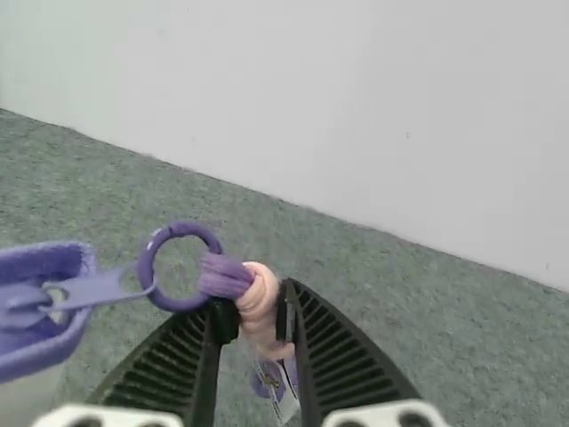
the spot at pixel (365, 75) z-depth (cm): 41
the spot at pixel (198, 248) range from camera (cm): 38
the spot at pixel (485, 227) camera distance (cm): 50
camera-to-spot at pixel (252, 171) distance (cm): 49
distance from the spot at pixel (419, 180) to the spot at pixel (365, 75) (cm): 14
